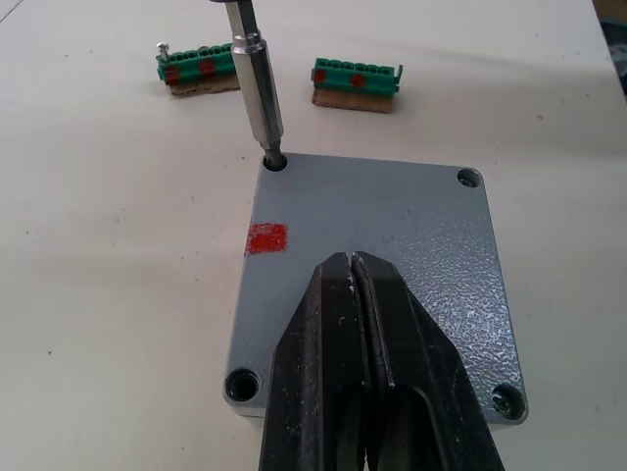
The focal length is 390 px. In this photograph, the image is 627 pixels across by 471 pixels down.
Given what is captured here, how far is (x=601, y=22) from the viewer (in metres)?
0.288

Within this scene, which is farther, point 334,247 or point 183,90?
point 183,90

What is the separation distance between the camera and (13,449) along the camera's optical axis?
128 mm

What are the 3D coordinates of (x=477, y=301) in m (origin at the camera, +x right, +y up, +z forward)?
(0.043, -0.018, 0.101)

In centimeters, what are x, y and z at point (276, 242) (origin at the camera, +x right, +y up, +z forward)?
(-1.0, -0.2, 10.7)

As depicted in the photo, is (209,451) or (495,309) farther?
(209,451)

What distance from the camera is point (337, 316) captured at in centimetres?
6.7

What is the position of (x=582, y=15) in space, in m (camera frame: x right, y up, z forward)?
(0.201, 0.164, 0.286)

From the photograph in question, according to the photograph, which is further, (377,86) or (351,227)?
(377,86)

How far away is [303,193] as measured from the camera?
0.115 m

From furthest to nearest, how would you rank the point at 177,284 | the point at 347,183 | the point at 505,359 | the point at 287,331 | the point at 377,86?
the point at 377,86, the point at 177,284, the point at 347,183, the point at 505,359, the point at 287,331

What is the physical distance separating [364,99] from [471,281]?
14.3 cm

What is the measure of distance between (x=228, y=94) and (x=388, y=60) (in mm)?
102

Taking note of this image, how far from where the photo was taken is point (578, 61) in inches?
10.09

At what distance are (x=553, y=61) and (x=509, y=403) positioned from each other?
0.253 meters

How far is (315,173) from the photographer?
0.119 metres

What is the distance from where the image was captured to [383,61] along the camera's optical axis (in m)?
0.240

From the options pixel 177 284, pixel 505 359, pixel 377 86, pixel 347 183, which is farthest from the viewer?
pixel 377 86

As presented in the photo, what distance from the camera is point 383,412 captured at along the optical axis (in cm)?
6.0

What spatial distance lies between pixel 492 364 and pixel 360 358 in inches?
1.97

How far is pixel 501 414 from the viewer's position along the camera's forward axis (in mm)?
88

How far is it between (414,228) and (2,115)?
0.224 metres

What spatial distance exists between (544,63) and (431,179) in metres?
0.200
